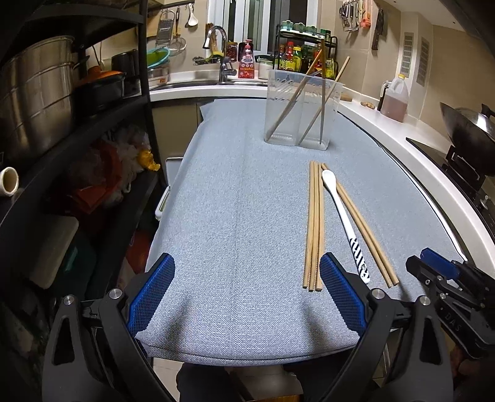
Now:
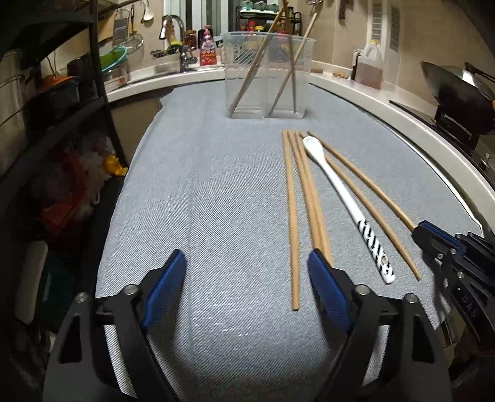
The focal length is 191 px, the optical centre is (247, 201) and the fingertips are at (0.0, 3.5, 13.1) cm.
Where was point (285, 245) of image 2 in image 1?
[297, 246]
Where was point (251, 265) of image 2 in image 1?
[274, 255]
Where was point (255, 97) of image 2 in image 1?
[288, 125]
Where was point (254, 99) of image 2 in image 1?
[287, 127]
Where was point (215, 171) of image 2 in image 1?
[254, 188]
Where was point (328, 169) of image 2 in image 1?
[337, 198]
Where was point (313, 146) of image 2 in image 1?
[329, 178]
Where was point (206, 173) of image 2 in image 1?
[247, 188]
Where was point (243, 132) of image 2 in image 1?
[276, 157]
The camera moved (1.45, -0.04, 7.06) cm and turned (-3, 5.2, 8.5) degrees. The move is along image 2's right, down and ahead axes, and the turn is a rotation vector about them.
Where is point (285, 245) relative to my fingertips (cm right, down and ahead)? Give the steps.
Match in image 1: (297, 246)
Lens distortion: too large to triangulate
Depth by eye ≈ 13.0 cm
Right of the camera = (x − centre x) × depth / focal length = (285 − 247) × 13.0 / 191 = 2.6 cm
Down from the camera = (y − centre y) × depth / focal length = (245 − 201) × 13.0 / 191 = 3.0 cm
From the fingertips = (right, down, depth) − fingertips = (2.6, 3.0, 13.0) − (0.0, 3.5, 13.1) = (2.6, -0.5, -0.1) cm
Between the fingers? maybe
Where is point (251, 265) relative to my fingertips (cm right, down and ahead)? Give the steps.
Match in image 1: (274, 255)
Lens distortion: small
Corrected for the turn = (274, 255) rotated by (3, -5.2, -8.5) degrees = (263, 241)
Disparity in y = 241 − 265 = -24 px
Pixels from centre = 241 − 201 = 40 px
Depth = (focal length × move down − pixels from centre × move ahead) / disparity = (191 × (-0.04) − 40 × 7.06) / (-24) = (-7.64 − 282.4) / (-24) = -290.04 / (-24) = 12.1 cm
Right of the camera ≈ 0.2 cm
Down from the camera ≈ 4.3 cm
From the fingertips = (right, down, depth) − fingertips = (0.2, 4.3, 12.1) − (0.0, 3.5, 13.1) = (0.2, 0.8, -1.0) cm
Between the fingers? yes
